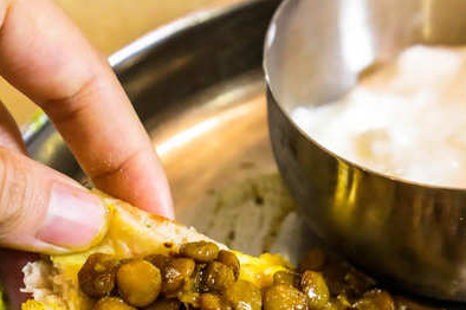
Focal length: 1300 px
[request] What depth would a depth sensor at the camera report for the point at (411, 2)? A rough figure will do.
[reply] 42 cm.
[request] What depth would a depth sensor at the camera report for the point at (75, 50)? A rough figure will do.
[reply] 36 cm.
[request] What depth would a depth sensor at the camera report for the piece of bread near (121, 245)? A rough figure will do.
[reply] 35 cm.
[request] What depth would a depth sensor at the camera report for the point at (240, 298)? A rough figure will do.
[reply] 33 cm.
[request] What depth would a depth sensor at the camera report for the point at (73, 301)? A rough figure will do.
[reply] 34 cm.
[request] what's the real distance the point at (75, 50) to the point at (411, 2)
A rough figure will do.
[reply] 13 cm.
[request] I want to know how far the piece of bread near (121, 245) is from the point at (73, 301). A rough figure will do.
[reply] 2 cm.
